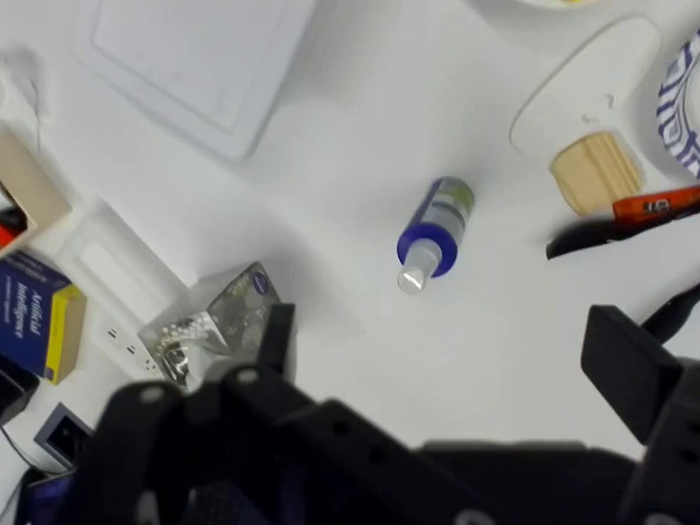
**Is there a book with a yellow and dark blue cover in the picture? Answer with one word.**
Yes

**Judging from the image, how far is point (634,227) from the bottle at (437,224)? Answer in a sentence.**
distance from point (634,227) to the bottle at (437,224) is roughly 200 mm

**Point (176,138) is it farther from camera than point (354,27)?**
yes

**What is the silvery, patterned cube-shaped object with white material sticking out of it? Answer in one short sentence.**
It looks like a tissue box.

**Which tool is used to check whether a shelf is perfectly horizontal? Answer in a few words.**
A spirit level

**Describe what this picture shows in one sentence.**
A black gripper hangs over a white surface with a small blue spray bottle in the middle and assorted items such as a book, boxes, a wooden block and a patterned dish around the edges.

